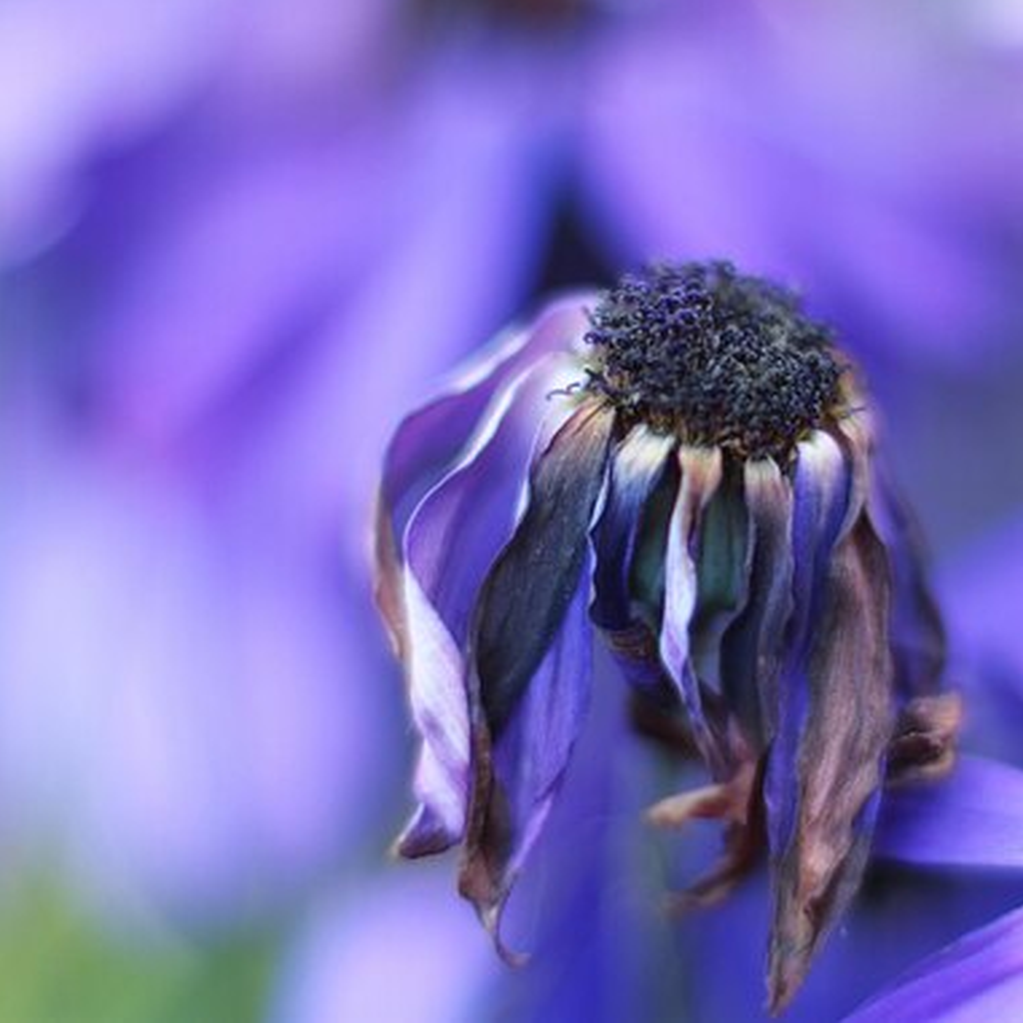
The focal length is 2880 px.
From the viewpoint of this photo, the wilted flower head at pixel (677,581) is 13.2 cm away.
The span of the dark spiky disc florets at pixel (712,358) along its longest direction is 1.2 cm.
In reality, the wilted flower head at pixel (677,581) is 2.5 cm wide.
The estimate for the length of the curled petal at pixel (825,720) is 2.6 cm.
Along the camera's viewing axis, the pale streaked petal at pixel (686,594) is 13.2 cm out.
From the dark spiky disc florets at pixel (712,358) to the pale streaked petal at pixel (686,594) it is 1.1 cm.
